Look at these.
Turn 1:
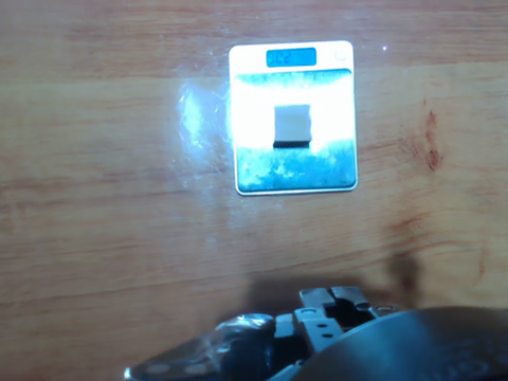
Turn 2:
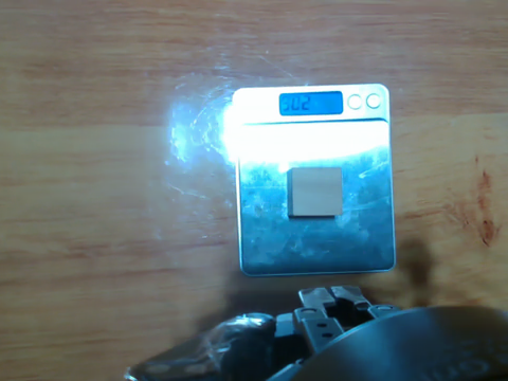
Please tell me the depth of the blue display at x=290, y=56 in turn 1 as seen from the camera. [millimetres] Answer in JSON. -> {"result_mm": 411}
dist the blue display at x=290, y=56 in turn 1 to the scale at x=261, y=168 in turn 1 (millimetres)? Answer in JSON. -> {"result_mm": 99}
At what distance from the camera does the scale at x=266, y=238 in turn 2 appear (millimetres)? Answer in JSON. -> {"result_mm": 319}
